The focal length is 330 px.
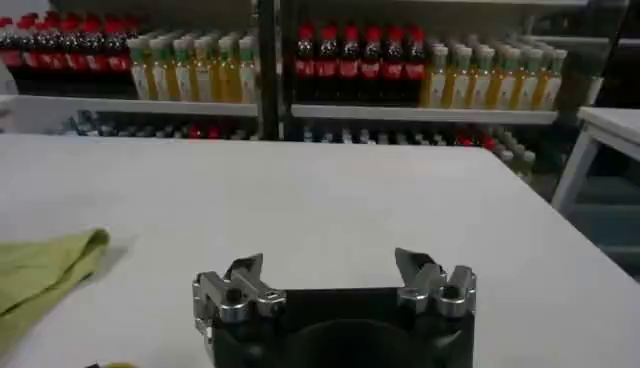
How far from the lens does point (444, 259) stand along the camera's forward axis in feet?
1.214

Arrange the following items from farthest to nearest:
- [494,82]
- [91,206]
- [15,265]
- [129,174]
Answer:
[494,82] > [129,174] > [91,206] > [15,265]

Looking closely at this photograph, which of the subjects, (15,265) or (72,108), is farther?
(72,108)

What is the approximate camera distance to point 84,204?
0.443 m

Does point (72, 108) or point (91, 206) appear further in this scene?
point (72, 108)

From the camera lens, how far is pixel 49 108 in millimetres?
1130

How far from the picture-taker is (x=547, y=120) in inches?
42.78

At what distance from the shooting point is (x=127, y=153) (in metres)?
0.588

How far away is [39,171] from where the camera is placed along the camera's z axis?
52.1 cm

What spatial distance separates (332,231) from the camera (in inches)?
16.16

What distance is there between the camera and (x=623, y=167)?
6.573 feet

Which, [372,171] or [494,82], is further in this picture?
[494,82]

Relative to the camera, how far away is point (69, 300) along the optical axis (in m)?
0.304

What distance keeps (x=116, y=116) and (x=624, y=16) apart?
1.716 metres

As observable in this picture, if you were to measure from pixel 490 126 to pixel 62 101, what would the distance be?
155.7 centimetres

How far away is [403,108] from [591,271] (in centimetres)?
81.7

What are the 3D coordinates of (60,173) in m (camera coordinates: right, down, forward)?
(-0.416, -0.027, 0.517)

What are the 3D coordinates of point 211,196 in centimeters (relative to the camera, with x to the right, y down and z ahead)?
(-16.0, 0.8, 47.1)

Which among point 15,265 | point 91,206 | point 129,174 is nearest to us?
point 15,265

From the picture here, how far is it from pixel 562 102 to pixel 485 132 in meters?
0.260

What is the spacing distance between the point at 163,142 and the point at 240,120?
0.687 metres

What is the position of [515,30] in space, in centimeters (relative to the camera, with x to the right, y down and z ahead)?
(75.5, -63.0, 129.3)

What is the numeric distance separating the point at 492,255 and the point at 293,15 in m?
0.934
